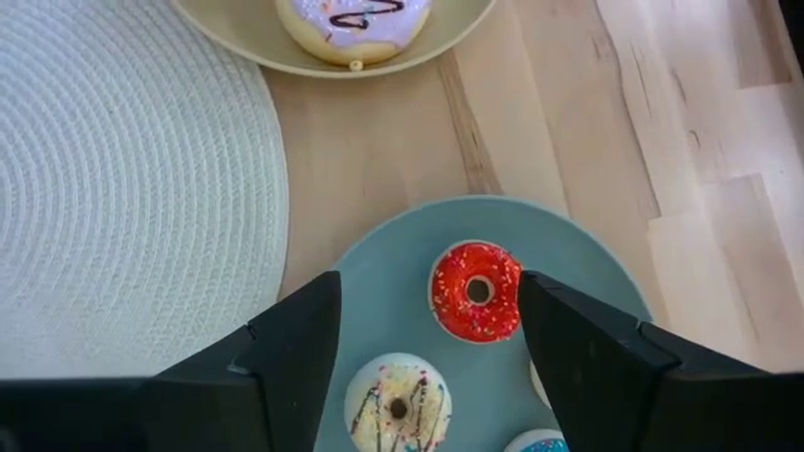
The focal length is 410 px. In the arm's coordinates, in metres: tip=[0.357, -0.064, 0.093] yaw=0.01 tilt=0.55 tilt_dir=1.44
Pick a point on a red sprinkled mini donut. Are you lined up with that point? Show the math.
Red sprinkled mini donut: pixel (478, 291)
Spot straight below the gripper: (404, 298)
Offset right in the image ≈ 0.034 m
Offset up in the image ≈ 0.003 m
Image right, in the arm's axes = (cos(yaw), sin(yaw)) = (cos(0.01), sin(0.01)) = (1.000, 0.010)
Image up, in the arm's axes = (-sin(yaw), cos(yaw)) = (-0.010, 1.000)
Move = offset right · image right + offset up · image up = 0.034 · (1.000, 0.010) + 0.003 · (-0.010, 1.000) = (0.034, 0.003) m
Target = tip + move = (0.357, -0.064) + (0.034, 0.003) = (0.391, -0.061) m
Distance to move = √(0.034² + 0.003²) = 0.034 m
Lined up (within 0.02 m)? 0.034 ≥ 0.02, so no
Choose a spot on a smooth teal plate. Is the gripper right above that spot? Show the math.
Smooth teal plate: pixel (391, 283)
Spot straight below the gripper: (404, 298)
Offset right in the image ≈ -0.006 m
Offset up in the image ≈ 0.007 m
Image right, in the arm's axes = (cos(yaw), sin(yaw)) = (cos(0.01), sin(0.01)) = (1.000, 0.010)
Image up, in the arm's axes = (-sin(yaw), cos(yaw)) = (-0.010, 1.000)
Move = offset right · image right + offset up · image up = -0.006 · (1.000, 0.010) + 0.007 · (-0.010, 1.000) = (-0.006, 0.007) m
Target = tip + move = (0.357, -0.064) + (-0.006, 0.007) = (0.351, -0.057) m
Distance to move = √((-0.006)² + 0.007²) = 0.009 m
Lined up (within 0.02 m)? 0.009 < 0.02, so yes
